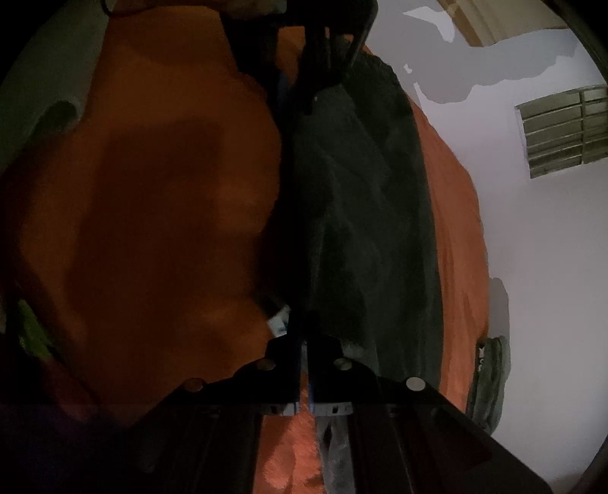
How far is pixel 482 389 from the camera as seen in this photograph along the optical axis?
52.0 centimetres

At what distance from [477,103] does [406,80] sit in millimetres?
375

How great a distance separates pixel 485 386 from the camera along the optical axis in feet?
1.708

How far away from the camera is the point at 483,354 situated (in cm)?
58.0

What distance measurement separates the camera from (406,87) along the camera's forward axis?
2.457 feet

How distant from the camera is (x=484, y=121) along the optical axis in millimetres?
747

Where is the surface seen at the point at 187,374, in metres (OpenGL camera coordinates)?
(-0.080, -0.078, -0.131)

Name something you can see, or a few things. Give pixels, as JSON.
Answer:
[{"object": "pale tag", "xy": [279, 323]}]

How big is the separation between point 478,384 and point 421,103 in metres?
1.170

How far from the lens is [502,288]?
0.865 meters

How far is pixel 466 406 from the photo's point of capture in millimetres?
530

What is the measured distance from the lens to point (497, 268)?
0.907 m

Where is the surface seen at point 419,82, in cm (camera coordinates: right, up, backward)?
(49.6, 76.3, -70.4)
